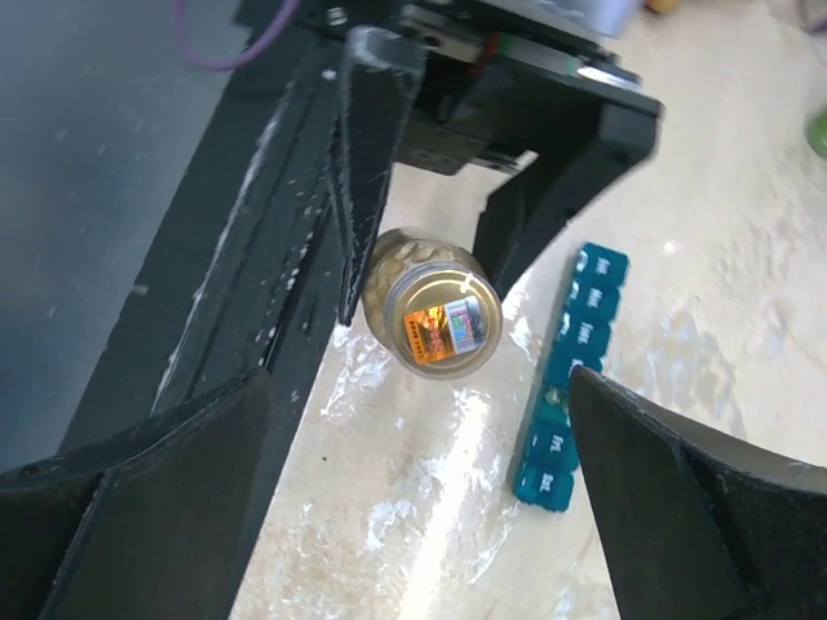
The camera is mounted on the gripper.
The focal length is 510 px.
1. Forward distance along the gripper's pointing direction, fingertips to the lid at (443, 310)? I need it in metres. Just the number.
0.027
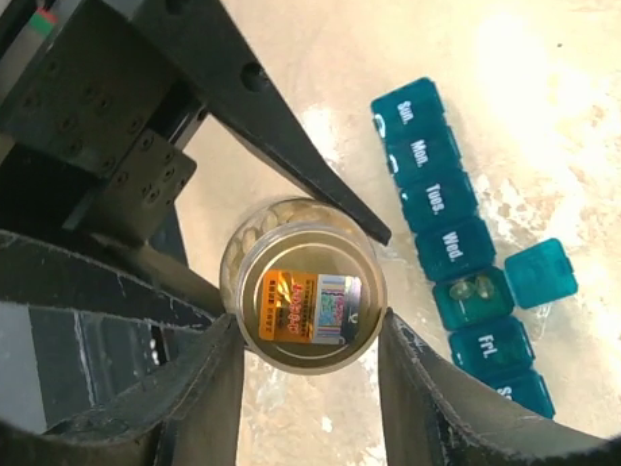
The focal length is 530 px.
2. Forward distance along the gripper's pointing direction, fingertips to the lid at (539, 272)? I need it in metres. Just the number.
0.079
